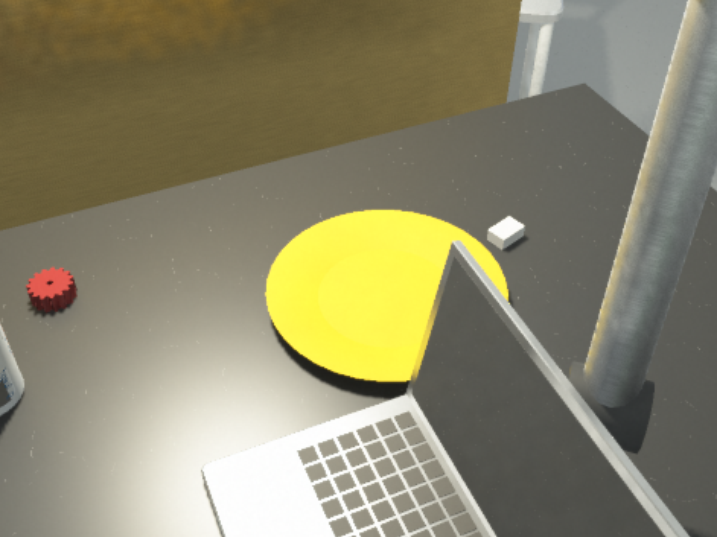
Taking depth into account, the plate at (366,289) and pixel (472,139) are 13 inches apart.
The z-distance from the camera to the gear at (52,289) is 35 inches.
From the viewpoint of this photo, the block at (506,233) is 38 inches away.
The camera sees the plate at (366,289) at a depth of 36 inches.
